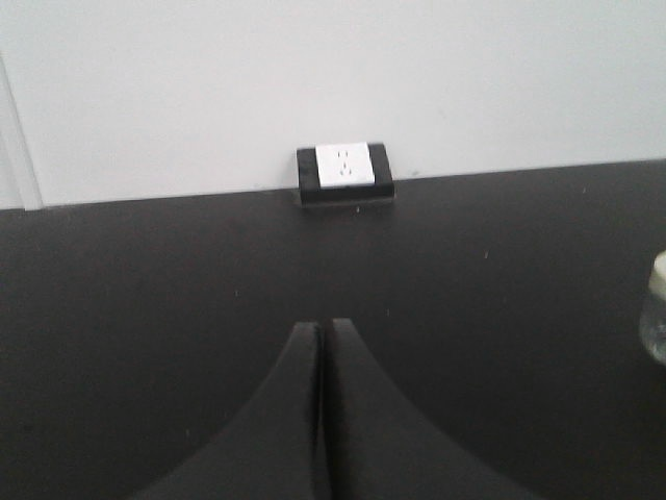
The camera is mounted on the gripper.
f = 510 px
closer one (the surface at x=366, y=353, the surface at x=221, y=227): the surface at x=366, y=353
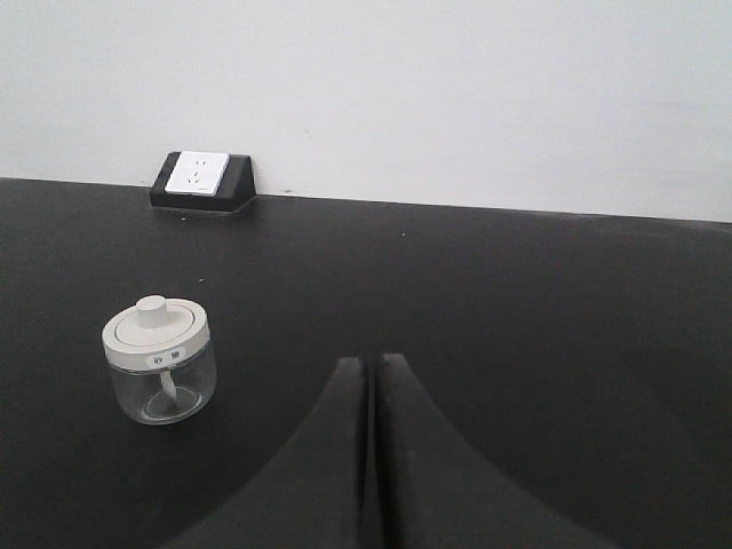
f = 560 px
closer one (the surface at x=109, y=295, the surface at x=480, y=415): the surface at x=480, y=415
